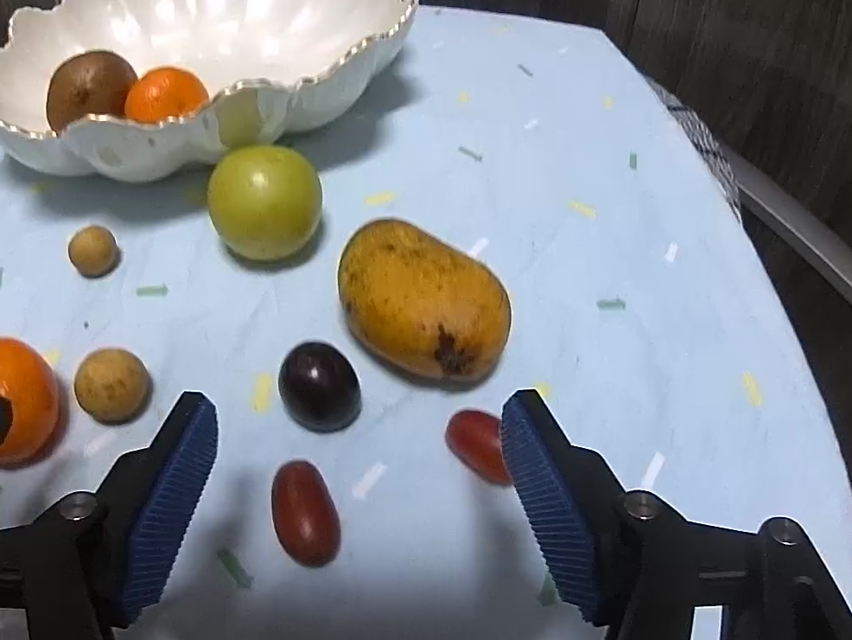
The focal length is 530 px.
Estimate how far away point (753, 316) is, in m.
0.18
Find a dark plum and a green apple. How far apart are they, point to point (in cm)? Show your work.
Dark plum: at (319, 386), depth ≈ 16.1 cm
Green apple: at (265, 203), depth ≈ 20.0 cm
Offset in the image plane ≈ 6.5 cm
Depth offset = 20.0 − 16.1 = 3.9 cm
Straight-line distance = √(offset in the image plane² + depth offset²) = √(6.5² + 3.9²) = 7.6 cm
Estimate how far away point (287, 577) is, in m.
0.14
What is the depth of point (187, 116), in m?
0.20
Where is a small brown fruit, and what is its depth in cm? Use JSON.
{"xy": [92, 251], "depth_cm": 21.4}
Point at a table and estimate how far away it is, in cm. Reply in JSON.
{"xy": [654, 200], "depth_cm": 24.3}
